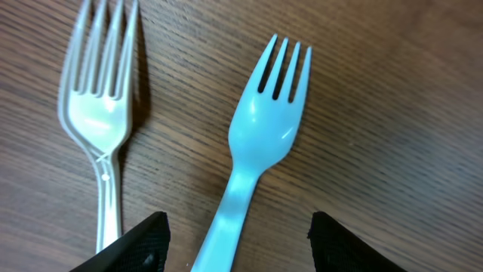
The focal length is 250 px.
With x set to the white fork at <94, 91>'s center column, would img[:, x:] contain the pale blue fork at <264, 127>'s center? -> yes
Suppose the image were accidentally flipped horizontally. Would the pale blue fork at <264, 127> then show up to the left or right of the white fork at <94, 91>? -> left
